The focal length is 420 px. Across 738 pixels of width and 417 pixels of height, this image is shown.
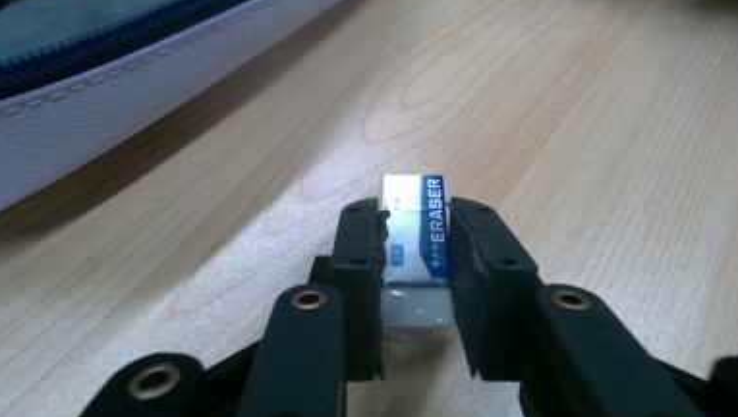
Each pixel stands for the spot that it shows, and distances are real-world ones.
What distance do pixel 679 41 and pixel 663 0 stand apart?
3.3 centimetres

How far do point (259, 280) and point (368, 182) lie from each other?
0.144ft

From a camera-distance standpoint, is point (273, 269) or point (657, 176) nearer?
point (273, 269)

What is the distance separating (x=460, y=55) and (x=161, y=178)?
0.391 feet

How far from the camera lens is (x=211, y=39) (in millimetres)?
103

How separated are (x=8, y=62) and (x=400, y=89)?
11.1 centimetres

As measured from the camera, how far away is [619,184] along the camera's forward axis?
5.42 inches

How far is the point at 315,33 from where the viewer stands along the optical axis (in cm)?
16.7

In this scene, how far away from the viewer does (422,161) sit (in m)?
0.136

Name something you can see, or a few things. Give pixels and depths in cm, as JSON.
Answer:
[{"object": "small white eraser", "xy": [414, 232], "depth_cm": 9.9}, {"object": "wooden counter", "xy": [592, 105], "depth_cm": 15.7}]

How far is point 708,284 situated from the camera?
0.393 feet

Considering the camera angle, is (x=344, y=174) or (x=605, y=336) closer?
(x=605, y=336)

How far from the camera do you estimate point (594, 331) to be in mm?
61

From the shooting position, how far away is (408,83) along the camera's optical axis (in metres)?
0.155

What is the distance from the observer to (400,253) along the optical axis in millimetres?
97

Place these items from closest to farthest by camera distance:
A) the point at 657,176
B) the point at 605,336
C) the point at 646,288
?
1. the point at 605,336
2. the point at 646,288
3. the point at 657,176

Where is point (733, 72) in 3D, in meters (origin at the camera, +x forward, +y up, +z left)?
(0.175, 0.058, -0.155)

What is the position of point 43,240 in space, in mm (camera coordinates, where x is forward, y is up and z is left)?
(112, -8, 87)
